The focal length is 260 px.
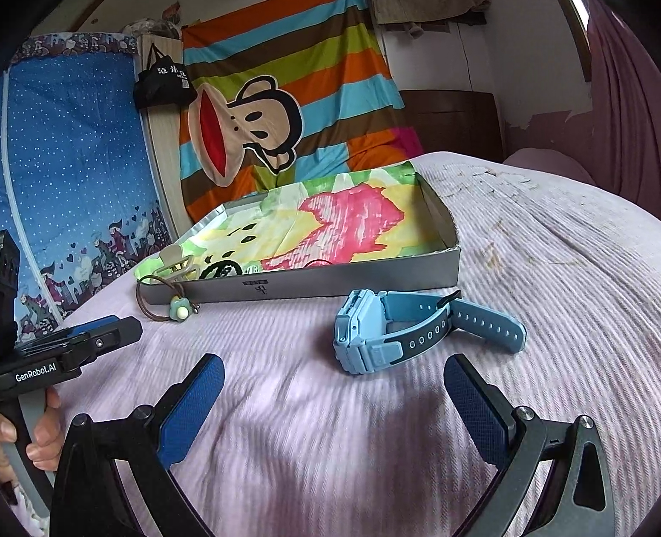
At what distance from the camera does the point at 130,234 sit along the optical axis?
86.8cm

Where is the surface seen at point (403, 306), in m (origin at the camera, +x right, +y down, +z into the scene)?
(0.048, 0.025, 0.169)

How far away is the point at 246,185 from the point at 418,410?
1319 mm

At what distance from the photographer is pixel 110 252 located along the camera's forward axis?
75.3cm

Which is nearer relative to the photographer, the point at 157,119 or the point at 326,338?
the point at 326,338

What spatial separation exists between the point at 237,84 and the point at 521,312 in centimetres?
177.1

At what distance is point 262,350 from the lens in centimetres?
16.8

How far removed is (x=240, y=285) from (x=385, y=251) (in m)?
0.14

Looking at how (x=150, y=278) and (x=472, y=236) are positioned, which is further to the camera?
(x=150, y=278)

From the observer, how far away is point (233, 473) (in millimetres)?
97

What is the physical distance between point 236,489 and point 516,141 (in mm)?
1794

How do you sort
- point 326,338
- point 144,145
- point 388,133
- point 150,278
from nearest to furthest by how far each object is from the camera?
point 326,338, point 150,278, point 144,145, point 388,133

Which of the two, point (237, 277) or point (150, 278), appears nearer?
point (237, 277)

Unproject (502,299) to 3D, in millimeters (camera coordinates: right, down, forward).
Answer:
(115, 19, 147)

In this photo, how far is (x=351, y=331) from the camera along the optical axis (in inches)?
5.49

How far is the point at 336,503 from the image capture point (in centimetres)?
7.7

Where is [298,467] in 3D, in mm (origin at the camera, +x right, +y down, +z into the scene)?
(-15, 93, 96)

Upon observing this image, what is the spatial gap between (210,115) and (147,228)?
2.470ft

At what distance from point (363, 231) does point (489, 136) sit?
5.136ft

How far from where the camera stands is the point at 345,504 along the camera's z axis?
76mm

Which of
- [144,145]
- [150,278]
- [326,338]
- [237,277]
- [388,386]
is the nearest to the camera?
[388,386]

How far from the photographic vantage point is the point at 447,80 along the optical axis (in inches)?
47.23

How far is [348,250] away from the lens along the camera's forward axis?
0.884ft
